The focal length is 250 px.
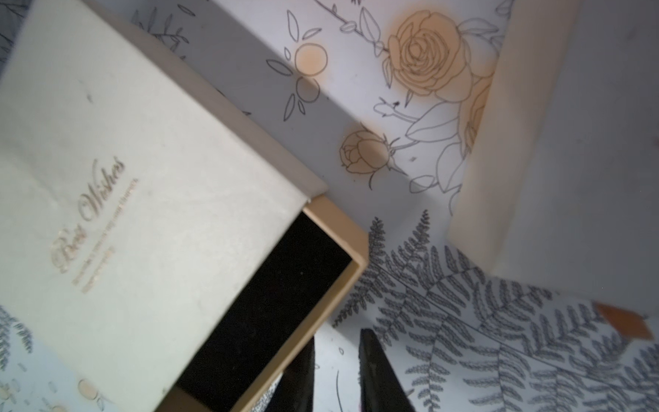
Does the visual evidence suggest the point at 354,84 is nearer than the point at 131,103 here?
No

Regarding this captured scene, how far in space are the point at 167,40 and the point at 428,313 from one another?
5.88 inches

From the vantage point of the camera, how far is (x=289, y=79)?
98 mm

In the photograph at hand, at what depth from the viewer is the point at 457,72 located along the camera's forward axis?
0.09 m

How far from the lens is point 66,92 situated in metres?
0.07

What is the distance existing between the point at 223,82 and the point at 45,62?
49mm

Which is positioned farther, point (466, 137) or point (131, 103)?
point (466, 137)

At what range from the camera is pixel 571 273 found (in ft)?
0.21

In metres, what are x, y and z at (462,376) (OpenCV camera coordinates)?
(0.058, 0.069, 0.108)

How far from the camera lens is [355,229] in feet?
0.31

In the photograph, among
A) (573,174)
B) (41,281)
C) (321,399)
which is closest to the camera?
(573,174)

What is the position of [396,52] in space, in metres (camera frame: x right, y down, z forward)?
(0.025, -0.053, 0.092)

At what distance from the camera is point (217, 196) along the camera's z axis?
72 millimetres

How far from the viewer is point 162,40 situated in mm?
100

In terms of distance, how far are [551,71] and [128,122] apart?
11.3 cm

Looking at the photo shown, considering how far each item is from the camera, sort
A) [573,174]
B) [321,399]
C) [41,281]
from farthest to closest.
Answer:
[321,399] > [41,281] > [573,174]

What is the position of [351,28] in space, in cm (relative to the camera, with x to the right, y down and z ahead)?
(0.9, -6.2, 9.2)

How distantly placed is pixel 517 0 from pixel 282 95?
0.290 ft

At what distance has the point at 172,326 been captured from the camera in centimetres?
7.8

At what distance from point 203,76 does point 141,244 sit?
6.4 centimetres

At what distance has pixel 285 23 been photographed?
95 mm

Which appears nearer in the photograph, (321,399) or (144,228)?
(144,228)

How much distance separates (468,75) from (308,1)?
0.07 m
